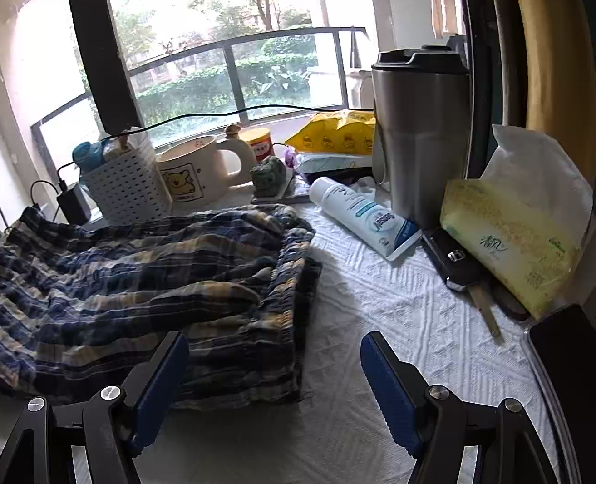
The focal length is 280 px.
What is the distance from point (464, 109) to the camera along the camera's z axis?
0.583 feet

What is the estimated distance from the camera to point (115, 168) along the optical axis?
294mm

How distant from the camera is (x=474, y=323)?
0.17 m

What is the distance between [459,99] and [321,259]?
0.599 ft

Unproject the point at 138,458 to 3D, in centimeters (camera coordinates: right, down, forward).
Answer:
(-10.1, 13.9, 11.8)

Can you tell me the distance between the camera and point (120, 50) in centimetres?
32.1

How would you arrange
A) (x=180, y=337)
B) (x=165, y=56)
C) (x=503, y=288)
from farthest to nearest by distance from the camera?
(x=165, y=56) → (x=503, y=288) → (x=180, y=337)

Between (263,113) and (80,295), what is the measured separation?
6.155 feet

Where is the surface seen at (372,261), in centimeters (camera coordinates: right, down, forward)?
(6.4, 1.6, 23.2)

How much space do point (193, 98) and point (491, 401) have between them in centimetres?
201.9

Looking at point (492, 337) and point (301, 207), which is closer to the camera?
point (492, 337)

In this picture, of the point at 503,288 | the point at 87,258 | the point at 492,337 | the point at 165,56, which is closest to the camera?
the point at 492,337

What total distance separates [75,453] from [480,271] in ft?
1.13

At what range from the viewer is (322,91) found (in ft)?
6.08

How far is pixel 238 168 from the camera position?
0.39 meters

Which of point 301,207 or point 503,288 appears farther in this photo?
point 301,207

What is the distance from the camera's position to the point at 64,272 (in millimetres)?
269

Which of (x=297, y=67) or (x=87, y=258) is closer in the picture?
(x=87, y=258)

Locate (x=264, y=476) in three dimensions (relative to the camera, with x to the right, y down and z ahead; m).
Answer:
(-0.015, 0.126, 0.112)

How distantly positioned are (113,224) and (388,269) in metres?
0.35

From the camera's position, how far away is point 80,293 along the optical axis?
0.22 metres

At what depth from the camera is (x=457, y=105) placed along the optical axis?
6.84 inches

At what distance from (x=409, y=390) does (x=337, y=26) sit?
2.19m
